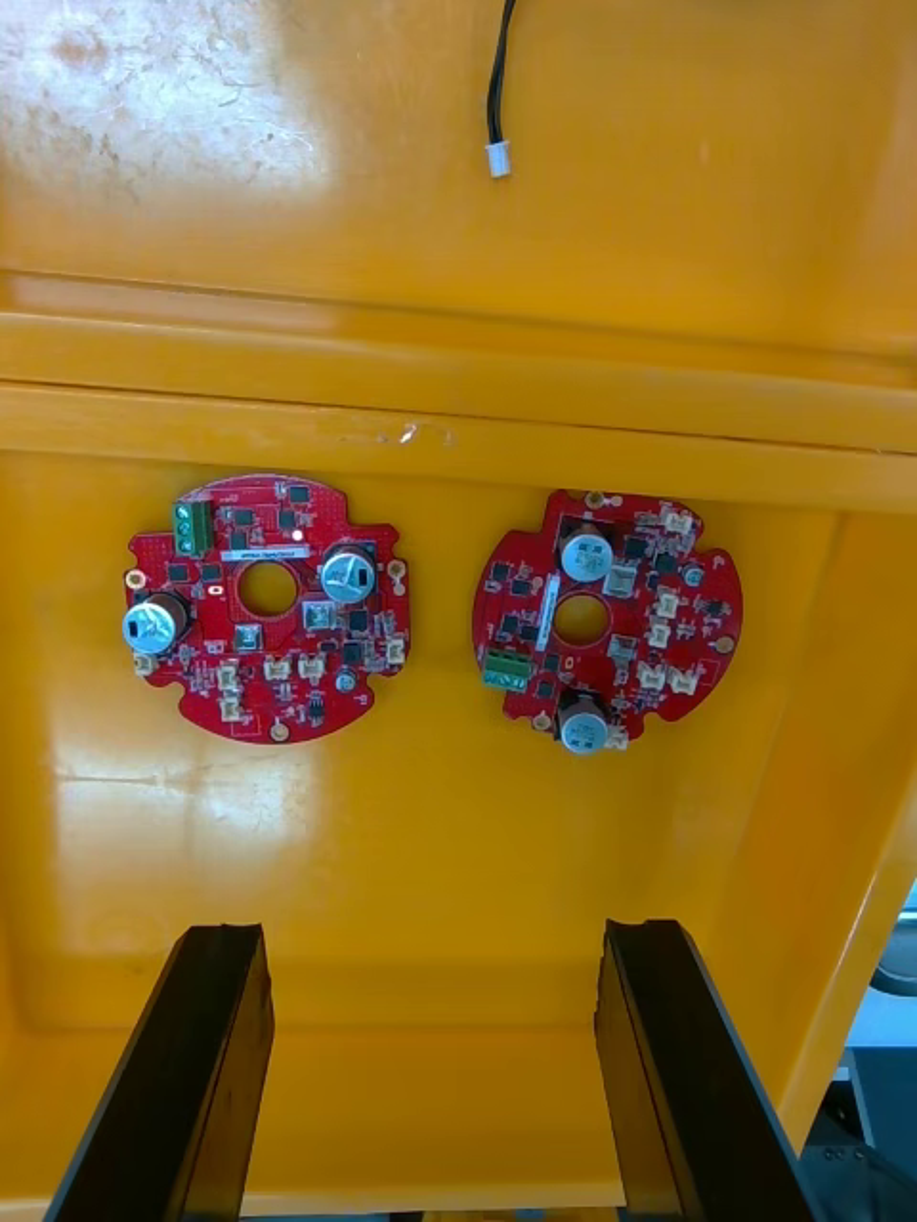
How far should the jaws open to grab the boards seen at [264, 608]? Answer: approx. 0.087 m
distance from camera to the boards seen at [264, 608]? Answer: approx. 0.252 m
